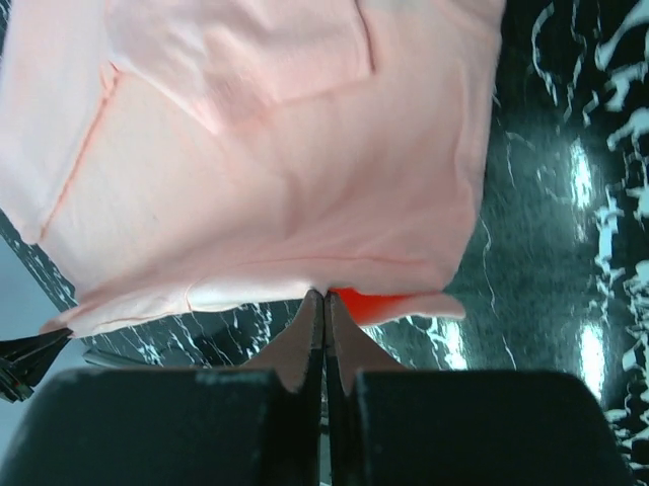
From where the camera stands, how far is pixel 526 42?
6.97 inches

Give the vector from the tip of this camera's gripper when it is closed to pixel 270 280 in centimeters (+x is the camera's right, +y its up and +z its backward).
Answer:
(-4.0, -0.5, -13.4)

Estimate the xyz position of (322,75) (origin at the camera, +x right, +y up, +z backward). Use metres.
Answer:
(-0.003, 0.101, -0.231)

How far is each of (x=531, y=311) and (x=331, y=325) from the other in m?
0.194

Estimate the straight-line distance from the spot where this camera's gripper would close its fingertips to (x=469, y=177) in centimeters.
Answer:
12.4

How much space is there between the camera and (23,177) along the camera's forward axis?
486 millimetres

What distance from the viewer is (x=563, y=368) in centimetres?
26.2

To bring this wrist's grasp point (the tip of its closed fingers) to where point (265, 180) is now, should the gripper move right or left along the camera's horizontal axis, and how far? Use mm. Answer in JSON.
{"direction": "left", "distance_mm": 45}

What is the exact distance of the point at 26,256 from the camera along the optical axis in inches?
25.65

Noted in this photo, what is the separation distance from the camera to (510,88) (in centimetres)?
19.0

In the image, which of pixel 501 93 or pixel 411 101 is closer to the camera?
pixel 501 93

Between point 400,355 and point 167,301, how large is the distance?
0.262 m

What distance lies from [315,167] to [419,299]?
123 millimetres

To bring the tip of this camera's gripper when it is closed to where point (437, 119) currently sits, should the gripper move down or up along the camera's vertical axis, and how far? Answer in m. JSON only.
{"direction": "up", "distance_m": 0.089}

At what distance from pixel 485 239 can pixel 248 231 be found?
0.184 meters

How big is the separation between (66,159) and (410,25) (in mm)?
383

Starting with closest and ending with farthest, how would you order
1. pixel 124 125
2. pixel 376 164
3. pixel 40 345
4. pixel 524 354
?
pixel 376 164 → pixel 524 354 → pixel 124 125 → pixel 40 345

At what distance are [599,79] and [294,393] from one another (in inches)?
7.84

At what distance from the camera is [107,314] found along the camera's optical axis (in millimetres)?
540

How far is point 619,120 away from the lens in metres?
0.176

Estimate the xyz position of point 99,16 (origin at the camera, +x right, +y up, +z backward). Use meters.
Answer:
(-0.165, 0.167, -0.283)

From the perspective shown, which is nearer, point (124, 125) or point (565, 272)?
point (565, 272)

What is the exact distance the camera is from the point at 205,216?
348 millimetres

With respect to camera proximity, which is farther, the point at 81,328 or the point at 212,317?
the point at 81,328

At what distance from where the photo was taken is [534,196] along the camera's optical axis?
212mm

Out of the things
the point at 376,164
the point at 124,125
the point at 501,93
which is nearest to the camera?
the point at 501,93

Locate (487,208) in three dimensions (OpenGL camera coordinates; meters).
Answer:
(0.091, 0.023, -0.228)
